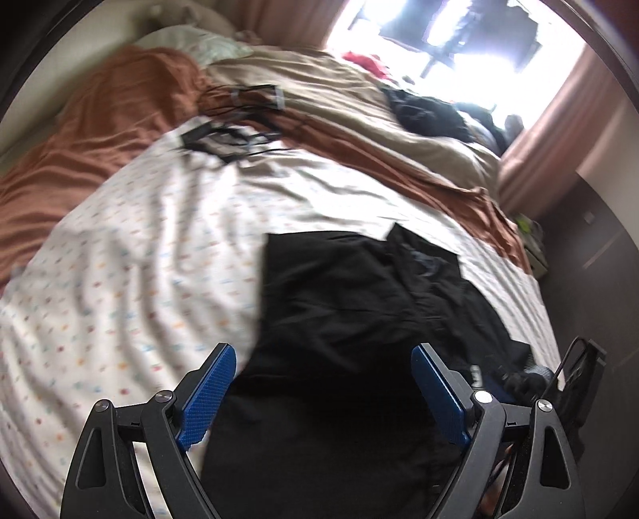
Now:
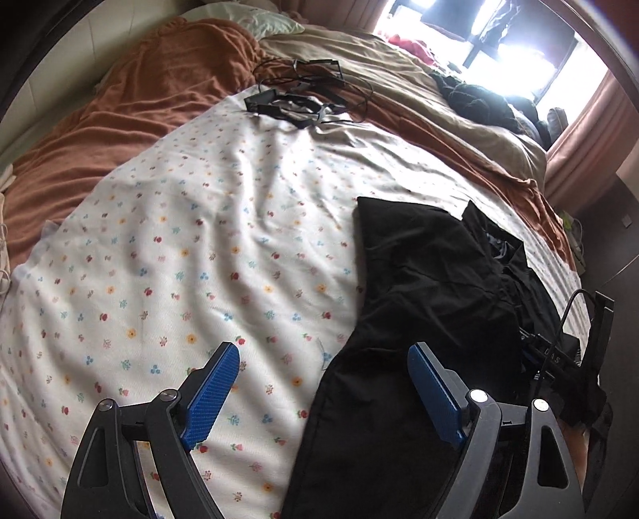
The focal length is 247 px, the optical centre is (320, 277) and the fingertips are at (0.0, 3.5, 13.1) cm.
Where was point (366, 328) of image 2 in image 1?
[257, 357]
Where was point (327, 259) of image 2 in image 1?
[231, 296]
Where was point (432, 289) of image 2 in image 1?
[322, 318]
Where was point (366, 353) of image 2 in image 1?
[255, 379]
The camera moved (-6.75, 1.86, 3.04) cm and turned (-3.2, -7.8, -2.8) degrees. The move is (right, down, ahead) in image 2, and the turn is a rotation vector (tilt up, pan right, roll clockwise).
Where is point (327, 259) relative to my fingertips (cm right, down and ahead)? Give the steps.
Same point in image 1: (231, 296)
Lens distortion: too large to triangulate
Depth ≈ 23.1 cm
Right of the camera = (x - centre x) * depth / focal length = (327 - 320) * 23.1 / 247 = 0.7 cm
Down from the camera = (y - centre y) * depth / focal length = (259 - 277) * 23.1 / 247 = -1.7 cm
Offset = (right, down, depth) - fingertips = (0.7, -1.7, 23.1) - (0.0, 3.5, 13.1) = (0.7, -5.2, 10.0) cm
Between the fingers? no
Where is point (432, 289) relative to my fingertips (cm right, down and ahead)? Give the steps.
Same point in image 1: (322, 318)
Lens distortion: too large to triangulate
Depth ≈ 22.6 cm
Right of the camera ≈ 11.0 cm
Down from the camera ≈ 1.2 cm
Offset = (right, down, depth) - fingertips = (11.0, 1.2, 22.6) - (0.0, 3.5, 13.1) = (11.0, -2.3, 9.5) cm
Between the fingers? no
